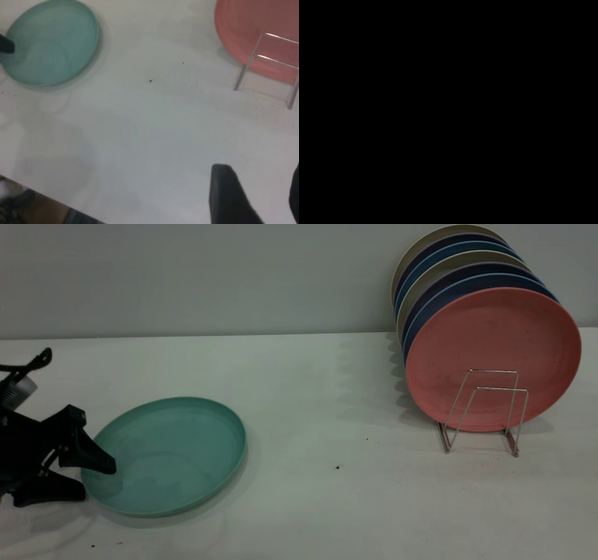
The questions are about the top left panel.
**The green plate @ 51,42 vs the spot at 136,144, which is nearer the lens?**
The spot at 136,144 is the nearer one.

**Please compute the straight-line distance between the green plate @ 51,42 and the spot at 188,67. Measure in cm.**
Around 29.6 centimetres, point to point.

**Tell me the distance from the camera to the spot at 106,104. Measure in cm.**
51.8 centimetres or so.

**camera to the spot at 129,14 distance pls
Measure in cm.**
The camera is 59.3 centimetres from the spot at 129,14.

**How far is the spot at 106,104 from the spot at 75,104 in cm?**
Best guess: 5.9 centimetres.

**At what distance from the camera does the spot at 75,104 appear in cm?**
It's roughly 53.1 centimetres from the lens.

